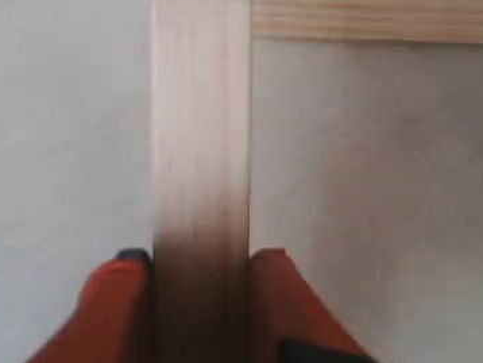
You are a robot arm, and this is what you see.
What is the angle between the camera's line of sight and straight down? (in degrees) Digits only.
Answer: 7
